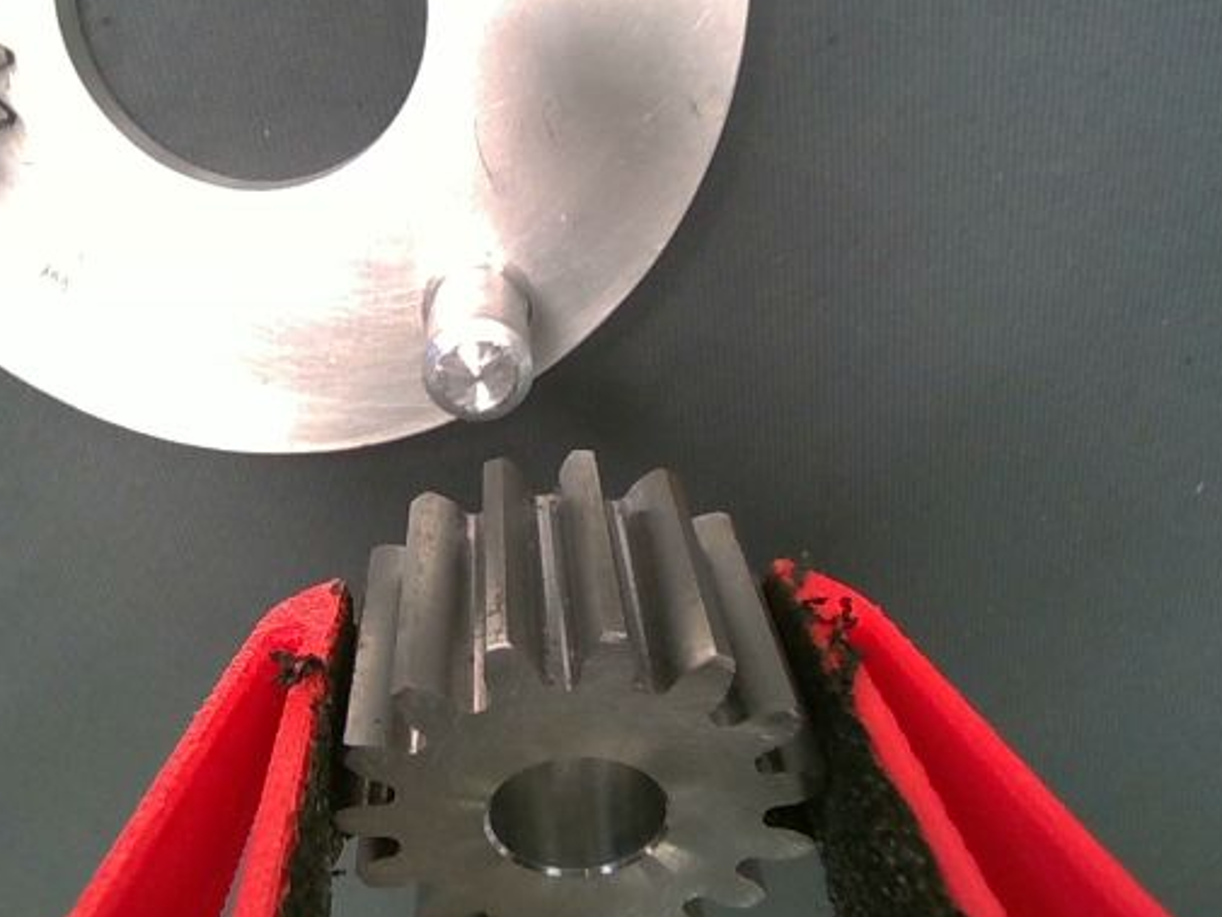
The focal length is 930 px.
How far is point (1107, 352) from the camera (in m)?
0.15
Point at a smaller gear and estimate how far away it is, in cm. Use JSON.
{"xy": [574, 756], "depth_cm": 7.6}
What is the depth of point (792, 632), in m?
0.08
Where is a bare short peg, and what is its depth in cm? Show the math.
Pixel: (477, 354)
Edge pixels: (427, 343), (531, 343)
Size in pixels = 531 - 427 = 104 px
Real size ~ 1.4 cm
Distance from the camera = focal length * real size / size in pixels = 930 * 1.4 / 104 = 12.5 cm
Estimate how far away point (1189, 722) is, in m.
0.19
